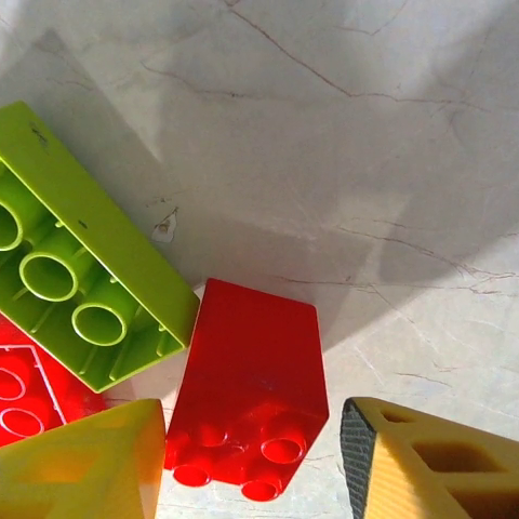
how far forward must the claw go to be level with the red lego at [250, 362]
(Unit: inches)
0.2in
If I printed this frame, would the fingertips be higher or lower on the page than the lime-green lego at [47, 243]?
lower
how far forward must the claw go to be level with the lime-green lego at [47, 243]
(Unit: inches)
0.6in
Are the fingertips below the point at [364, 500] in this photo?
no
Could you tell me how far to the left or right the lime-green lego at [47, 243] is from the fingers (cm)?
4.5cm to the left
